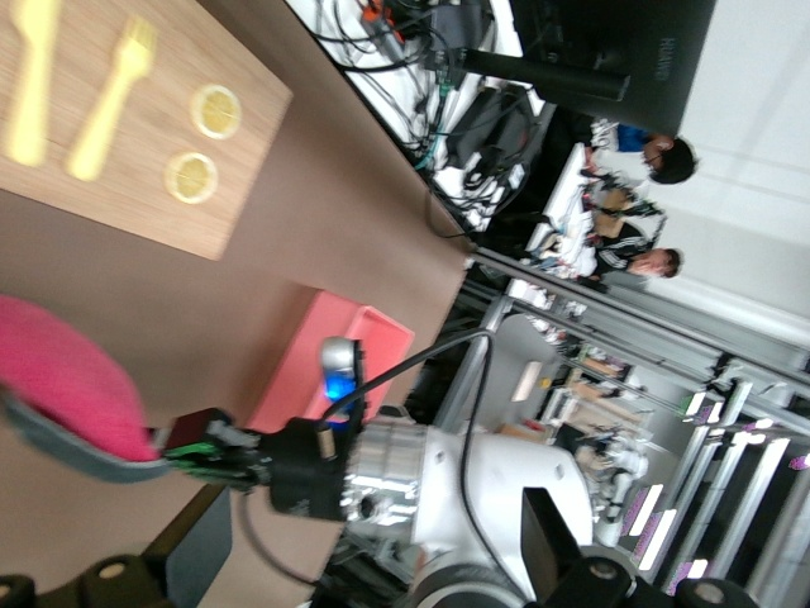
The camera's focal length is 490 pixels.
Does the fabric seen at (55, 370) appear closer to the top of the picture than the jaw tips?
Yes.
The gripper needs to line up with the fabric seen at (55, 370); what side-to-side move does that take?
29.6 centimetres left.
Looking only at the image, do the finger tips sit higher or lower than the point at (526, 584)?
Higher.
